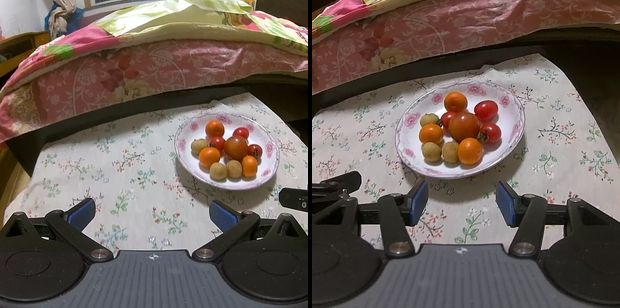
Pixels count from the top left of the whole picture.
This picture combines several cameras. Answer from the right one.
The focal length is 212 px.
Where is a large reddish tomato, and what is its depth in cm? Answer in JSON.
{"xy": [464, 127], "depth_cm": 26.4}
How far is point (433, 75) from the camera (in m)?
0.422
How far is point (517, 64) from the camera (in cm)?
39.0
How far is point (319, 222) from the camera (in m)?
0.063
